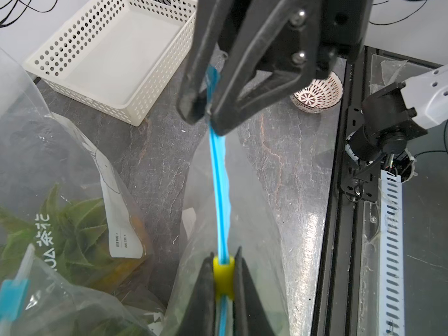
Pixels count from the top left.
Is the bag at column 16, row 183 on the left or right of the gripper as seen in the photo? Tell me briefly. The bag at column 16, row 183? left.
Give me the range from the camera to the bag at column 16, row 183. Use mm. Roughly is fine. Tell me briefly. Roughly 173 millimetres.
